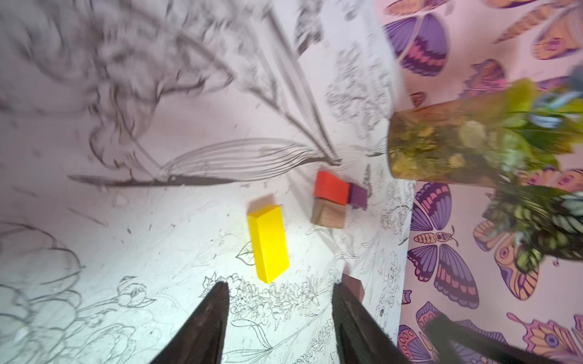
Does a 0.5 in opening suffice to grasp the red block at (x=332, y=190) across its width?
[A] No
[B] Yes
A
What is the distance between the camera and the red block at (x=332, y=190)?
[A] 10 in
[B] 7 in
A
